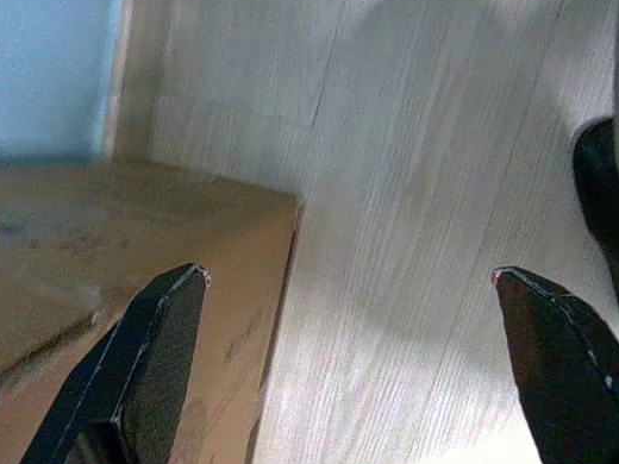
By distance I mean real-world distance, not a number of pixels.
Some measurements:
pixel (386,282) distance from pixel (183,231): 0.250 meters
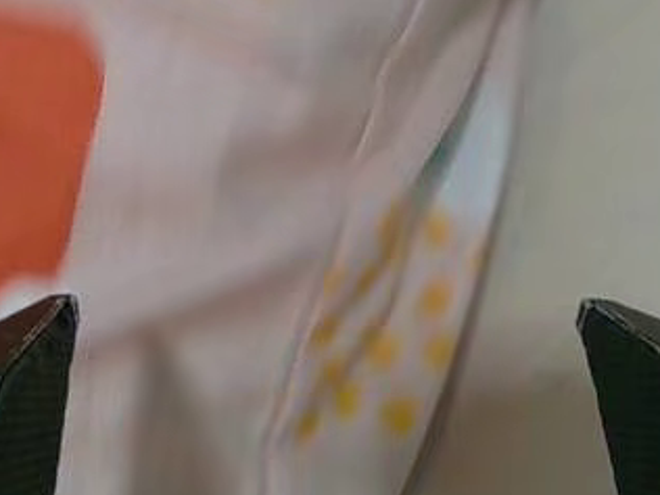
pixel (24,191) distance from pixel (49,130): 0.013 meters
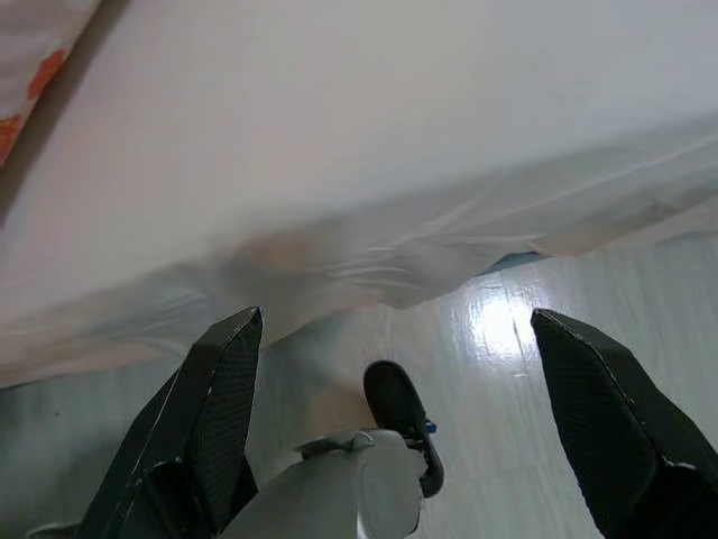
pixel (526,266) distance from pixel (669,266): 0.209 meters
